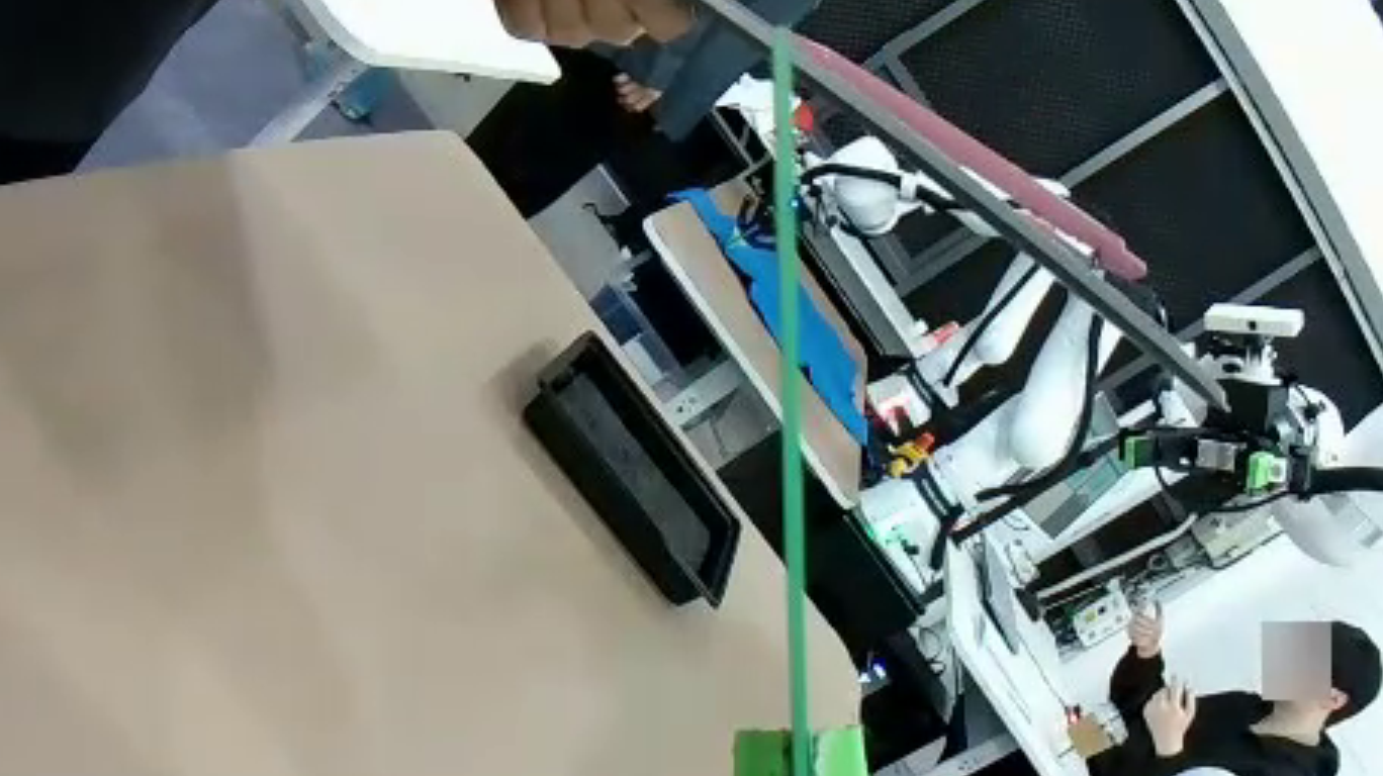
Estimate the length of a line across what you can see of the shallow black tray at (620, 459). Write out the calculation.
Real size: about 18.6 cm
Edges: (550, 364), (723, 583)
Apparent size = sqrt((723 - 550)^2 + (583 - 364)^2) = 279 px
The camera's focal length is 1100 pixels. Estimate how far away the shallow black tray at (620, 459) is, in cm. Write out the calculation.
Distance from the camera = focal length * real size / apparent size = 1100 * 18.6 / 279 = 73.3 cm
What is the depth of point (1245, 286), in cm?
452.6
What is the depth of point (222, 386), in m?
0.432
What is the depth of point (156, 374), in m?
0.396
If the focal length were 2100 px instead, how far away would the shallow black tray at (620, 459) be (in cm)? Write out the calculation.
Distance from the camera = focal length * real size / apparent size = 2100 * 18.6 / 279 = 140.0 cm
